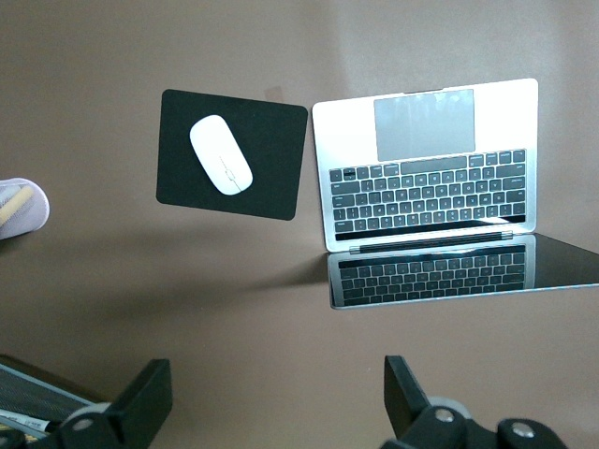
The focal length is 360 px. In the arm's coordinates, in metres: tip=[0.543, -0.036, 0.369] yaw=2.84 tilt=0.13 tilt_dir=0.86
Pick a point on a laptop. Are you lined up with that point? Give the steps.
Laptop: at (427, 173)
Where the gripper would land: (308, 218)
Gap right in the image ~ 0.167 m
Gap up in the image ~ 0.062 m
Image right, in the arm's axes = (cos(yaw), sin(yaw)) = (cos(2.84), sin(2.84)) = (-0.955, 0.297)
Image up, in the arm's axes = (-sin(yaw), cos(yaw)) = (-0.297, -0.955)
Move = gap right * image right + gap up * image up = 0.167 * (-0.955, 0.297) + 0.062 * (-0.297, -0.955) = (-0.178, -0.010) m
Goal = tip + move = (0.543, -0.036) + (-0.178, -0.010) = (0.365, -0.046) m
Distance to move = sqrt((-0.178)**2 + (-0.010)**2) = 0.178 m
Lined up (within 0.02 m)? 0.178 >= 0.02, so no
